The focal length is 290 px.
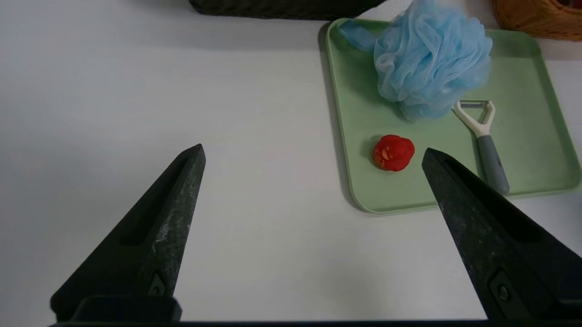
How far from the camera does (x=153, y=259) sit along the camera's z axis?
0.240ft

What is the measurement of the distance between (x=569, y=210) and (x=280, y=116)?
0.444m

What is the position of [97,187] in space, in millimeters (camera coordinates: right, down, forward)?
(-194, 22, 291)

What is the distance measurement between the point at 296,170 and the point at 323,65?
0.150 metres

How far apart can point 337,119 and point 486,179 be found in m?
0.226

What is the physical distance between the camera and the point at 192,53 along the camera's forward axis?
0.350m

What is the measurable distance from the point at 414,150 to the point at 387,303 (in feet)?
0.599

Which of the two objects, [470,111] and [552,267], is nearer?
[552,267]

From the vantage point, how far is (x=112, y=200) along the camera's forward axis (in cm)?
29.1

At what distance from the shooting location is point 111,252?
70 mm

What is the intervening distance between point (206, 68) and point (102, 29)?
4.85 inches

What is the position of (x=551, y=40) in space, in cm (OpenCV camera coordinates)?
(46.0, -22.0, 51.2)

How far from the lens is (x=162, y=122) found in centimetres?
32.2

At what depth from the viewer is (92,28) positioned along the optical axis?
1.079ft

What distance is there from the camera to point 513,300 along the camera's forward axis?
72mm

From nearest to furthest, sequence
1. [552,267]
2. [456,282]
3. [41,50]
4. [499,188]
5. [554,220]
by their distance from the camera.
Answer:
[552,267]
[41,50]
[456,282]
[499,188]
[554,220]

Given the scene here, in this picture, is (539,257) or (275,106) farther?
(275,106)

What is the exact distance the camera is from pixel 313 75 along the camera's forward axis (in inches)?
15.01

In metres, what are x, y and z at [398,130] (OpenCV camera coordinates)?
(0.143, -0.046, 0.389)

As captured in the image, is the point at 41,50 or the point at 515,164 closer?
the point at 41,50

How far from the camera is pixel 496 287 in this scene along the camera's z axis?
3.08 inches

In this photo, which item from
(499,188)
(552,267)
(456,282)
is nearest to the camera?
(552,267)

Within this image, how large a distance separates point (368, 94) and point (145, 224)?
0.360 m
